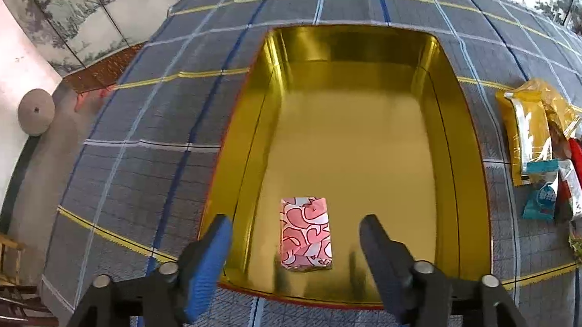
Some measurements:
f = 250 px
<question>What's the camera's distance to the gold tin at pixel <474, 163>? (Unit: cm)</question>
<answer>Approximately 13.8 centimetres.</answer>
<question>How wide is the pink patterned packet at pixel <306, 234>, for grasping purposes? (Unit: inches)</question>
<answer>Approximately 1.2 inches.</answer>
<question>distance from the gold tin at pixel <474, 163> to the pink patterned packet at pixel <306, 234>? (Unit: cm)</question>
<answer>Approximately 12.4 centimetres.</answer>
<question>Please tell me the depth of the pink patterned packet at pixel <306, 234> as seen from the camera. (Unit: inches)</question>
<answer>Approximately 5.8 inches.</answer>
